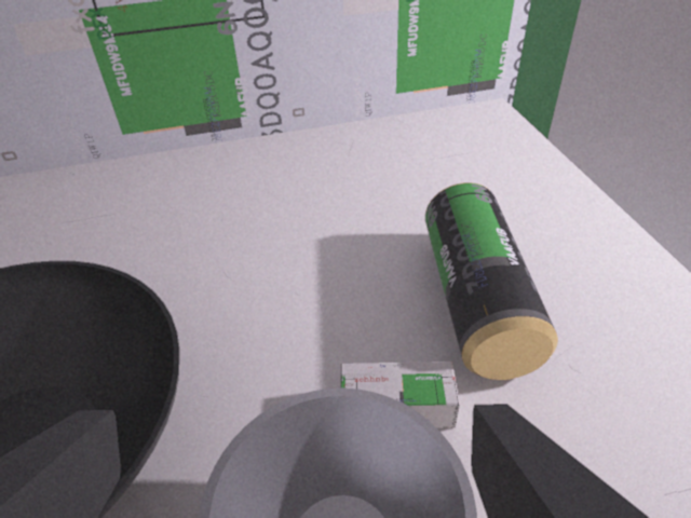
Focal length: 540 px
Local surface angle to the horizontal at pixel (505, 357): 90°
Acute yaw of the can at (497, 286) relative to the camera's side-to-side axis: 87°
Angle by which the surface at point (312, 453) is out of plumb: 31°
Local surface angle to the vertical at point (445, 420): 0°
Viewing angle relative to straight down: 48°
